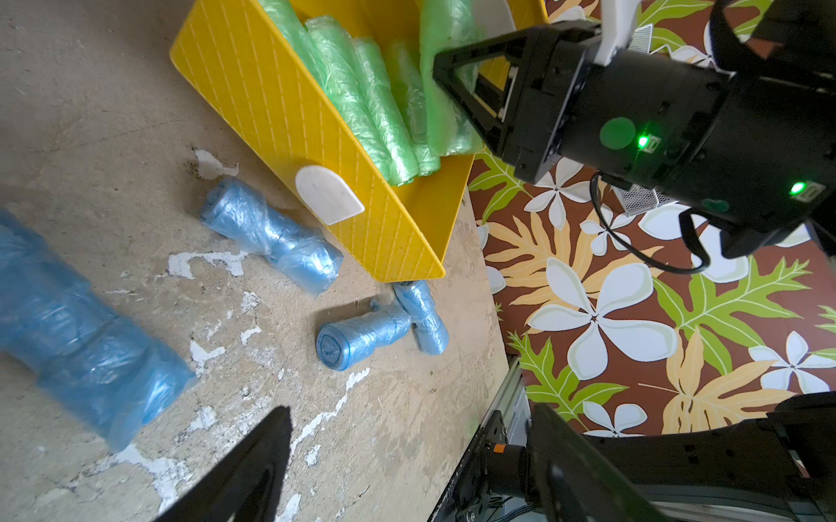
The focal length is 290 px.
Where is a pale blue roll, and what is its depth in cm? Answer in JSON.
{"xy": [236, 212], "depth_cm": 19.1}
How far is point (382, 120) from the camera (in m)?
0.227
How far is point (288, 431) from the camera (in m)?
0.093
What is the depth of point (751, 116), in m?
0.125
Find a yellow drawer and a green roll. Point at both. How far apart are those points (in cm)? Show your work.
Yellow drawer: pixel (233, 57), depth ≈ 13.5 cm
Green roll: pixel (402, 57), depth ≈ 25.2 cm
Difference in the image plane ≈ 10.4 cm
Depth difference = 25.2 − 13.5 = 11.7 cm
Distance = √(difference in the image plane² + depth difference²) = √(10.4² + 11.7²) = 15.7 cm
